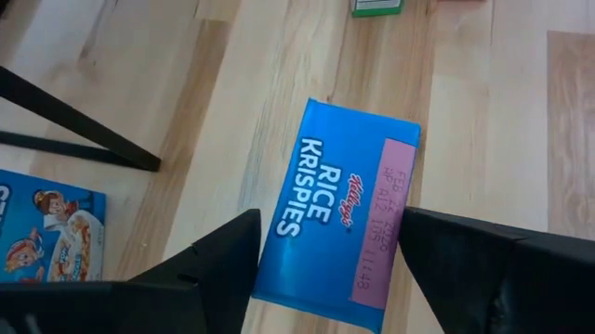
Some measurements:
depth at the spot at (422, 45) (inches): 10.6
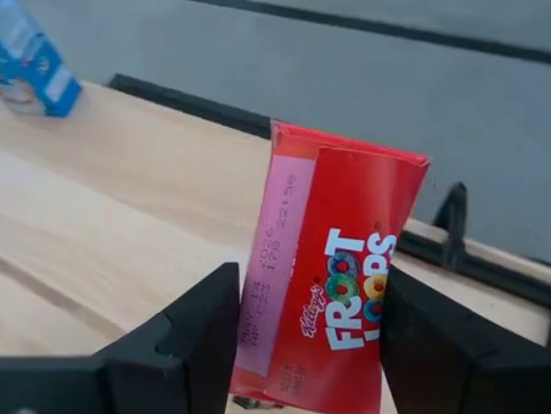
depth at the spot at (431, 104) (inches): 61.9
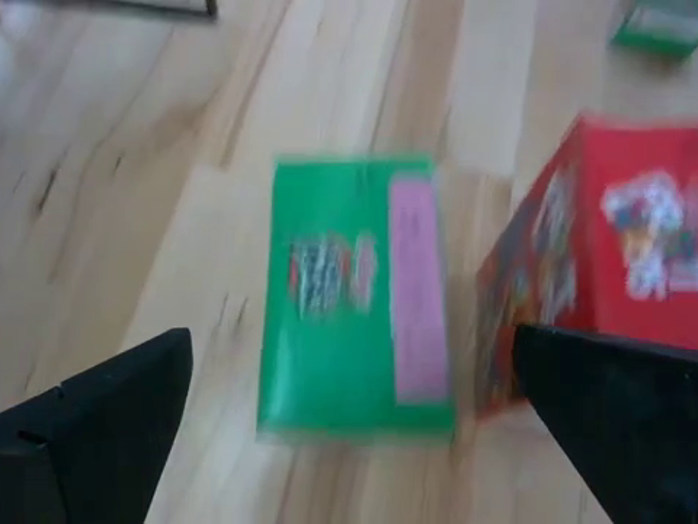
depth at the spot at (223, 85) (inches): 11.5
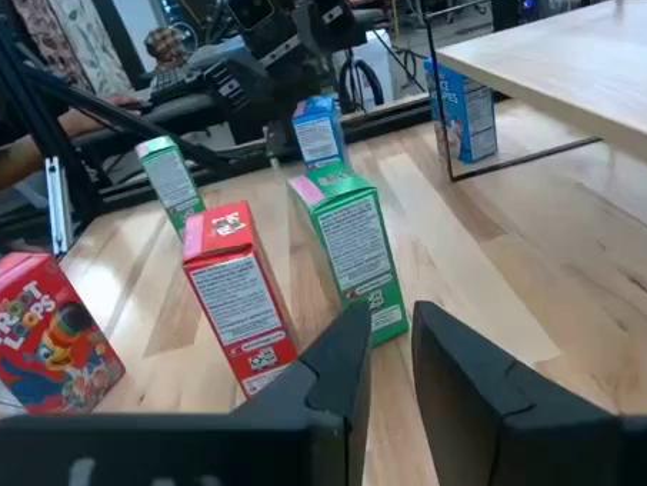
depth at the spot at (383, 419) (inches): 11.0
